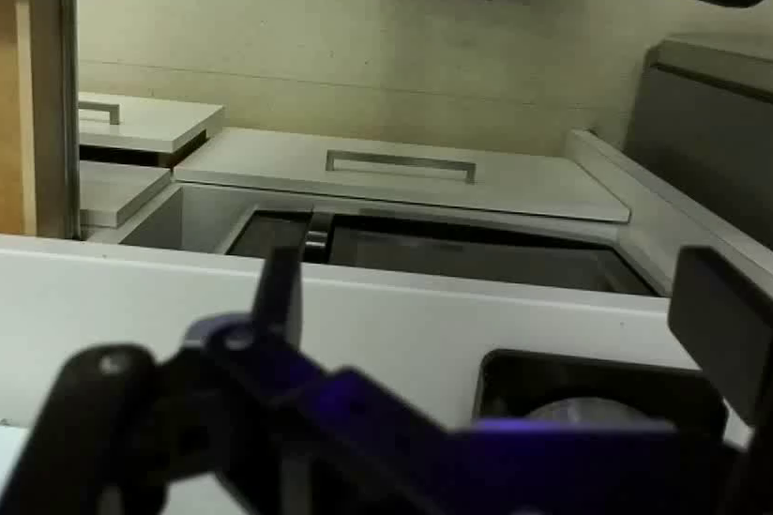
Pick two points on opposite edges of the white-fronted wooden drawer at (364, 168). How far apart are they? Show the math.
True size ≈ 70.2 cm
Opposite edges: (194, 153), (607, 191)
Size in pixels = √((607 - 194)² + (191 - 153)²) = 415 px
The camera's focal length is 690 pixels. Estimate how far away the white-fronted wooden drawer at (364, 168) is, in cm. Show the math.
Distance from the camera = focal length × true size / size in pixels = 690 × 70.2 / 415 = 116.7 cm
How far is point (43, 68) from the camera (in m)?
0.676
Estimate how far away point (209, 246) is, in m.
1.060
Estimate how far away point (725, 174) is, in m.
1.093
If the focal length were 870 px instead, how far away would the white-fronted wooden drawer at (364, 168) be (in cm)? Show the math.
Distance from the camera = focal length × true size / size in pixels = 870 × 70.2 / 415 = 147.2 cm
